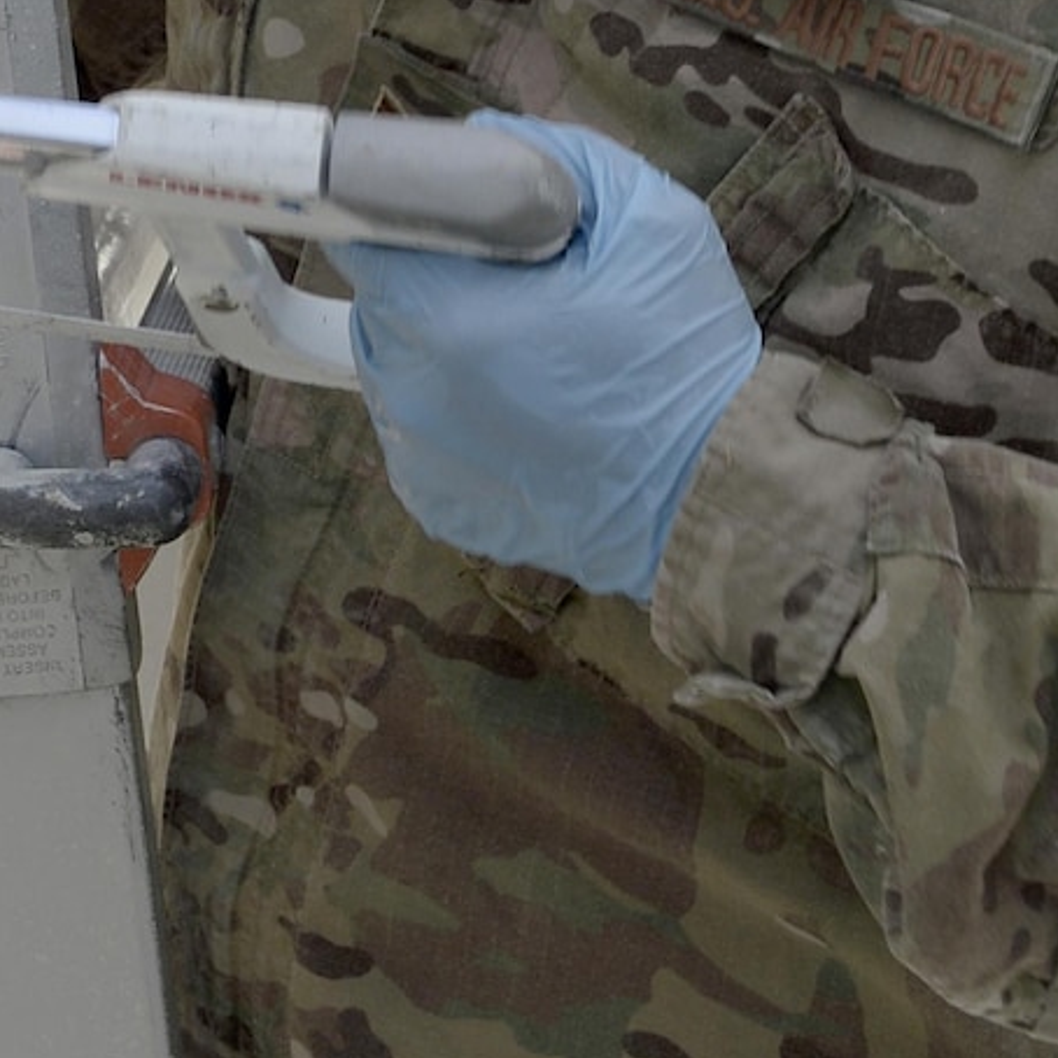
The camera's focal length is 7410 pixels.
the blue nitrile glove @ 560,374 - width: 0.11 metres.
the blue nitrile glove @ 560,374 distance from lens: 2.03 metres.
